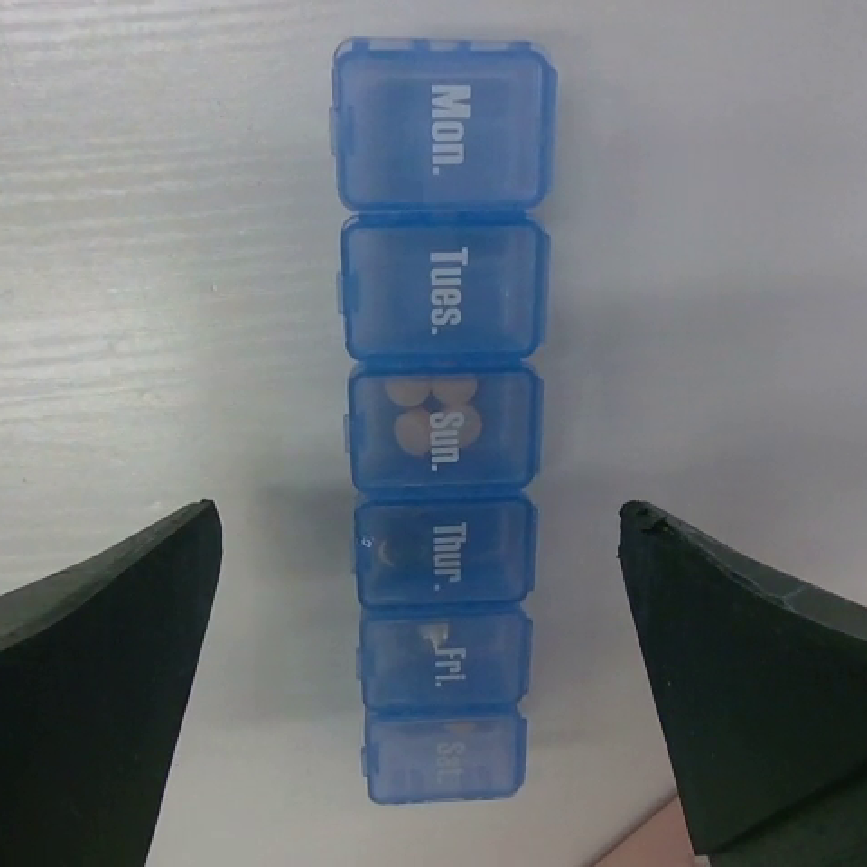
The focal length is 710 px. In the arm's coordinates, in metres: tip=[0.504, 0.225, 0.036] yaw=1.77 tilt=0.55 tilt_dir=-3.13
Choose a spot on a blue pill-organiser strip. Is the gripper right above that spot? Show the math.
Blue pill-organiser strip: at (441, 416)
Where the gripper would land: (418, 512)
Gap right in the picture ~ 0.004 m
Gap up in the picture ~ 0.022 m
Picture right, in the arm's axes = (cos(yaw), sin(yaw)) = (cos(1.77), sin(1.77)) = (-0.198, 0.980)
Picture up, in the arm's axes = (-sin(yaw), cos(yaw)) = (-0.980, -0.198)
Move = gap right * picture right + gap up * picture up = 0.004 * (-0.198, 0.980) + 0.022 * (-0.980, -0.198) = (-0.022, 0.000) m
Goal = tip + move = (0.504, 0.225) + (-0.022, 0.000) = (0.482, 0.225) m
Length of the move = sqrt((-0.022)**2 + 0.000**2) = 0.022 m
Lined up (within 0.02 m)? 0.022 >= 0.02, so no
